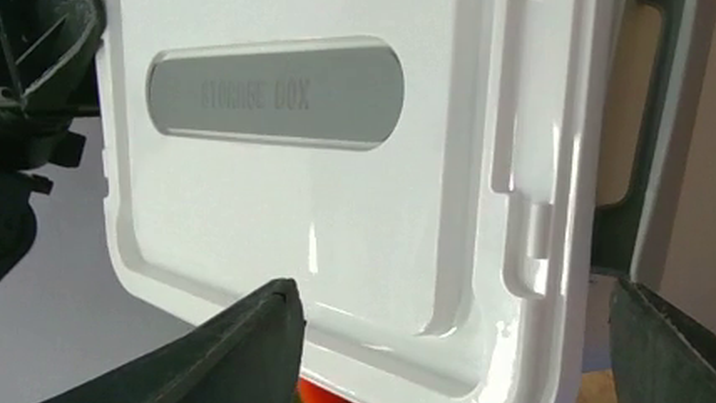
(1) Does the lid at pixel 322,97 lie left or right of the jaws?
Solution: Easy: left.
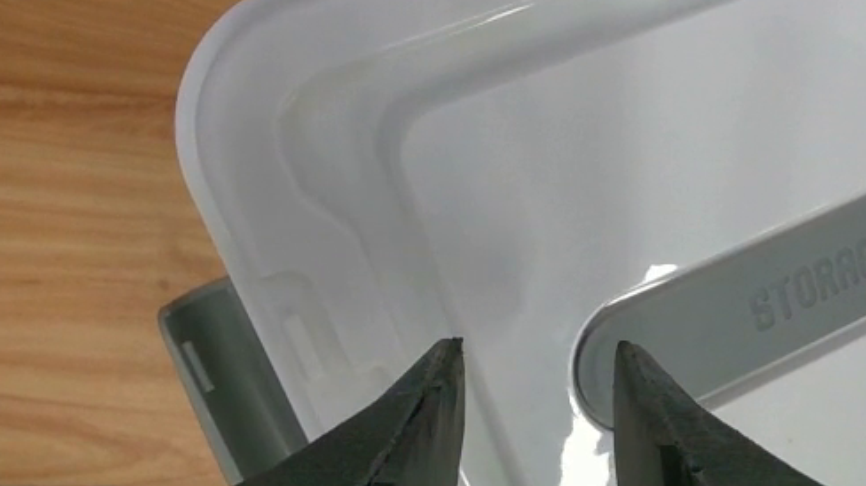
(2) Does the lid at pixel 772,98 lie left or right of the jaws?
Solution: Easy: right.
